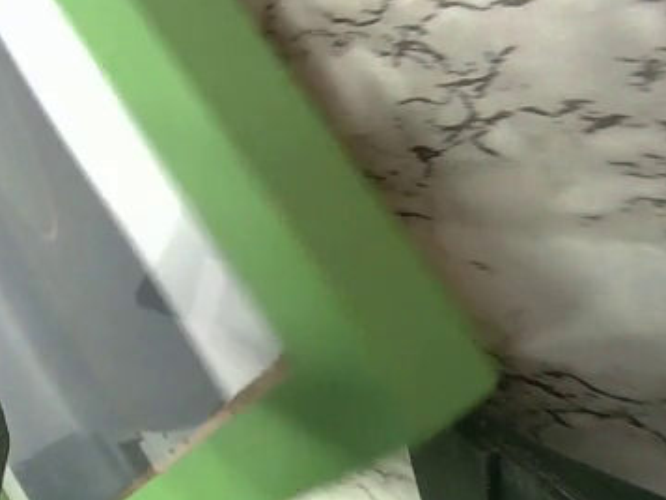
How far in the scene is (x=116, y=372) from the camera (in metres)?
0.221

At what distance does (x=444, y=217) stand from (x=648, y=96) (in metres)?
0.039

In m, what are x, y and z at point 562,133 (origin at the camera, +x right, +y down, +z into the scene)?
(0.034, -0.017, 0.115)

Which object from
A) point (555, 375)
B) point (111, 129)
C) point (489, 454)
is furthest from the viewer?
point (111, 129)

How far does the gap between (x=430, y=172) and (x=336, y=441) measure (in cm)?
5.2

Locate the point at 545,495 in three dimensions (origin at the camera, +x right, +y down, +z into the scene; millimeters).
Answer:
(26, 30, 91)

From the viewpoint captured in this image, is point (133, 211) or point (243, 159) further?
point (133, 211)

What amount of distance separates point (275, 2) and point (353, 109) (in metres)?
0.026

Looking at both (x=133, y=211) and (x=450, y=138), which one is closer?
(x=450, y=138)

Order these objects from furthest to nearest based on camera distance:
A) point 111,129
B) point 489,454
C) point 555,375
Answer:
1. point 111,129
2. point 555,375
3. point 489,454

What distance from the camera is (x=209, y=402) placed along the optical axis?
0.185 meters

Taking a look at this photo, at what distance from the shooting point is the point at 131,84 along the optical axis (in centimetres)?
13.6

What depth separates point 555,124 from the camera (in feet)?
0.379

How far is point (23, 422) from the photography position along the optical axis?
30.7 cm

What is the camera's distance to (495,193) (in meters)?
0.126

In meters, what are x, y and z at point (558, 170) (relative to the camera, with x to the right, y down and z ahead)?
(0.034, -0.012, 0.117)

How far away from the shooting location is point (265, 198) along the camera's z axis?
124 millimetres

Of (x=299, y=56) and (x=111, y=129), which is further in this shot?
(x=111, y=129)

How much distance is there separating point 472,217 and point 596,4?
38 millimetres

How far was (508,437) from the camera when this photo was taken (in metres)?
0.113

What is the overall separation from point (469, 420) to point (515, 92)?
5.3 centimetres

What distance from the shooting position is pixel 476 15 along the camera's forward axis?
0.118 m

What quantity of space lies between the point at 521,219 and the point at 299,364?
4.7 cm
